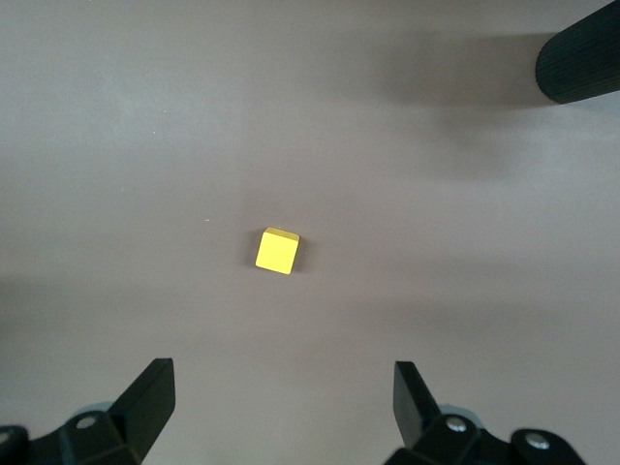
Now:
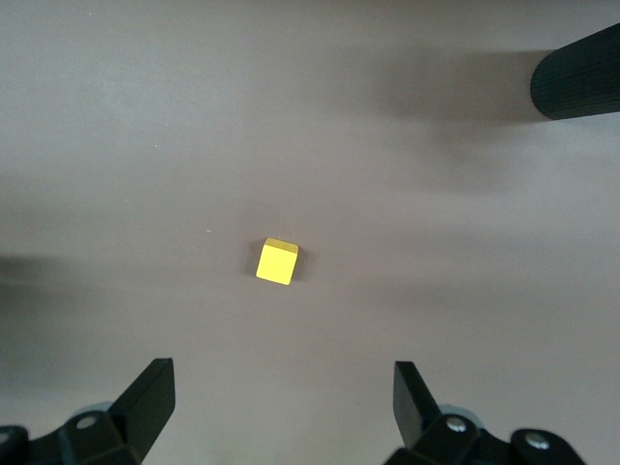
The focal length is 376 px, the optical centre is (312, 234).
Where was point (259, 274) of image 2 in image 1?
[258, 263]
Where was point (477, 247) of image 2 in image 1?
[484, 236]
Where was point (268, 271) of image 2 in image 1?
[268, 261]
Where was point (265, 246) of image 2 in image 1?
[265, 234]
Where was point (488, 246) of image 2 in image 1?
[496, 235]
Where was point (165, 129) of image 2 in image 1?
[163, 115]
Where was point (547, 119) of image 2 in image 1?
[554, 103]
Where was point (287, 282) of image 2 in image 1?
[287, 272]
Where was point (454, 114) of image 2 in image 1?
[458, 99]
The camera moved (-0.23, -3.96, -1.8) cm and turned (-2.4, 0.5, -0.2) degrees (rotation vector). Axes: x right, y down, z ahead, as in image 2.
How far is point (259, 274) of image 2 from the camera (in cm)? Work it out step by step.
Match in image 1: (258, 263)
Lens distortion: small
Corrected for the turn = (258, 263) rotated by (2.4, -0.5, 0.2) degrees = (255, 247)
Disparity in y = 247 − 274 = -27 px
Pixels from centre = 247 − 234 = 13 px
Depth = (focal length × move down − pixels from centre × move ahead) ÷ disparity = (376 × (-3.96) − 13 × (-1.8)) ÷ (-27) = (-1488.96 − (-23.4)) ÷ (-27) = -1465.56 ÷ (-27) = 54.3 cm
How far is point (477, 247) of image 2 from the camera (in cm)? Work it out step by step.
Match in image 1: (484, 236)
Lens distortion: small
Corrected for the turn = (484, 236) rotated by (2.4, -0.5, 0.2) degrees = (480, 221)
Disparity in y = 221 − 247 = -26 px
Pixels from centre = 221 − 234 = -13 px
Depth = (focal length × move down − pixels from centre × move ahead) ÷ disparity = (376 × (-3.96) − (-13) × (-1.8)) ÷ (-26) = (-1488.96 − 23.4) ÷ (-26) = -1512.36 ÷ (-26) = 58.2 cm
